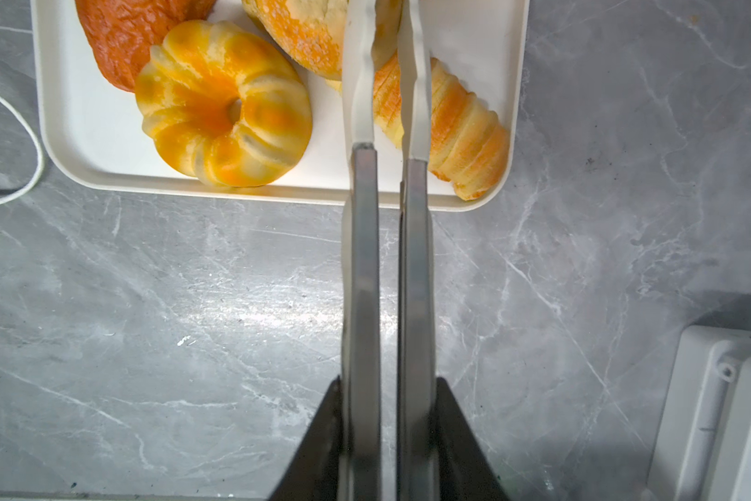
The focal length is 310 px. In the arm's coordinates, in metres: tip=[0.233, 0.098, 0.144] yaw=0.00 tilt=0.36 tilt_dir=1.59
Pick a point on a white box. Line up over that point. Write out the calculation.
White box: pixel (736, 419)
Where the gripper would land: (382, 395)
Gap right in the picture ≈ 0.236 m
Gap up in the picture ≈ -0.090 m
Picture right, in the arm's axes = (cos(yaw), sin(yaw)) = (cos(0.00), sin(0.00)) = (1.000, 0.000)
Picture up, in the arm's axes = (-sin(yaw), cos(yaw)) = (0.000, 1.000)
Move = gap right × picture right + gap up × picture up = 0.236 × (1.000, 0.000) + (-0.090) × (0.000, 1.000) = (0.236, -0.090) m
Target = tip + move = (0.233, 0.098) + (0.236, -0.090) = (0.469, 0.008) m
Length of the move = √(0.236² + (-0.090)²) = 0.253 m
Lined up before the move (within 0.02 m)? 0.253 ≥ 0.02, so no
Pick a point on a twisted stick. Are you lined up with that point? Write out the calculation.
Twisted stick: pixel (459, 126)
Where the gripper would land: (382, 395)
Gap right in the picture ≈ 0.046 m
Gap up in the picture ≈ 0.091 m
Picture right, in the arm's axes = (cos(yaw), sin(yaw)) = (cos(0.00), sin(0.00)) = (1.000, 0.000)
Picture up, in the arm's axes = (-sin(yaw), cos(yaw)) = (0.000, 1.000)
Move = gap right × picture right + gap up × picture up = 0.046 × (1.000, 0.000) + 0.091 × (0.000, 1.000) = (0.046, 0.091) m
Target = tip + move = (0.233, 0.098) + (0.046, 0.091) = (0.279, 0.189) m
Length of the move = √(0.046² + 0.091²) = 0.102 m
Lined up (within 0.02 m)? 0.102 ≥ 0.02, so no
